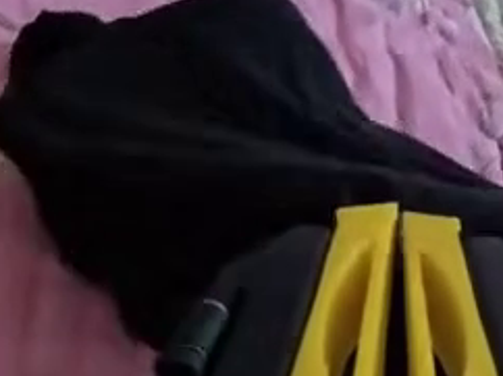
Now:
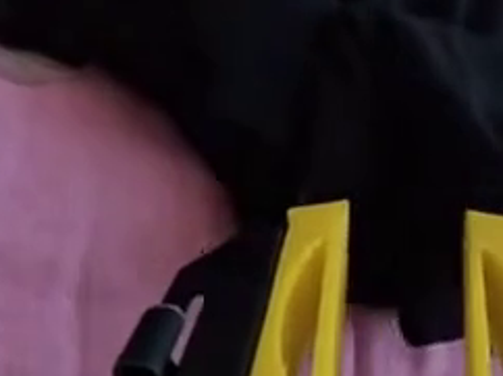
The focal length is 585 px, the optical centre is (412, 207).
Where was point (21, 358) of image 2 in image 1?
[4, 305]
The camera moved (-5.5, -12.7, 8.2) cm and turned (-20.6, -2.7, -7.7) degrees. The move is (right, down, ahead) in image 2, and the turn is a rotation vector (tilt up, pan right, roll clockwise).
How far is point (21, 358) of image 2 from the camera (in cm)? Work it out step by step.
Same point in image 1: (4, 305)
Lens distortion: too large to triangulate
Depth ≈ 18.1 cm
